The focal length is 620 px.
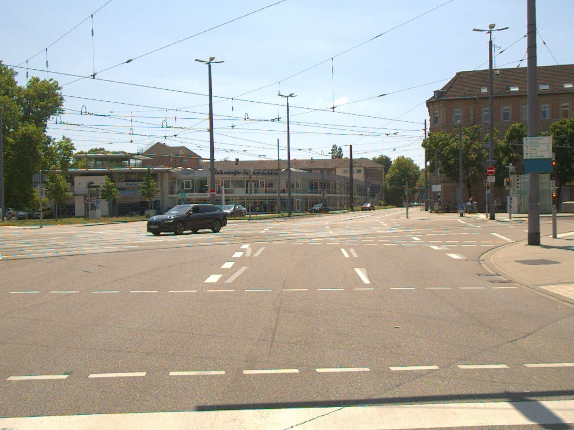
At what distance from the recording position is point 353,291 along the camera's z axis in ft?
38.0

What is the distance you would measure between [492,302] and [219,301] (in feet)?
14.7

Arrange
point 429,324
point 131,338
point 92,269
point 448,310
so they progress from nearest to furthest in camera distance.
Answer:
point 131,338
point 429,324
point 448,310
point 92,269

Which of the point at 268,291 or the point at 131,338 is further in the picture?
the point at 268,291

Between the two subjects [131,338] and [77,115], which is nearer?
[131,338]

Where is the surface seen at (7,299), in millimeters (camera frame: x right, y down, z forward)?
(-4648, 1342, 10475)

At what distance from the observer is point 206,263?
16.9m

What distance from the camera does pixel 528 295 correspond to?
11.1m

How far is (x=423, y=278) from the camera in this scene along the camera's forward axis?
13.7 metres

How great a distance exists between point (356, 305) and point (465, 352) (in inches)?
129

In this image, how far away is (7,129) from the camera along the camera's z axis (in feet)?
220

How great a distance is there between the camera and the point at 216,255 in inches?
752

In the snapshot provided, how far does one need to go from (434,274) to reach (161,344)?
8823 mm

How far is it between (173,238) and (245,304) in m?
18.7

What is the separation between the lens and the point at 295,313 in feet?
29.9

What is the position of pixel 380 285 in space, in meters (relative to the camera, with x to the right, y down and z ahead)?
(1.86, 1.34, 12.41)

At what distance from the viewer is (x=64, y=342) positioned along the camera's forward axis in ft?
23.3

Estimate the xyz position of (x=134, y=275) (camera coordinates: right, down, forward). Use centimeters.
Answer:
(-342, 130, 1415)

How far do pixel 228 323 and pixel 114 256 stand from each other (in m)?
11.2

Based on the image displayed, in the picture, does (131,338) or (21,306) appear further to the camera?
(21,306)

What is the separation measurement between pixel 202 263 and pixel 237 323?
8.79 metres

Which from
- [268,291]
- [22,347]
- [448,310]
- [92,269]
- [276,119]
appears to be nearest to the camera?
[22,347]

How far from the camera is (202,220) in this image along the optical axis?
3298cm
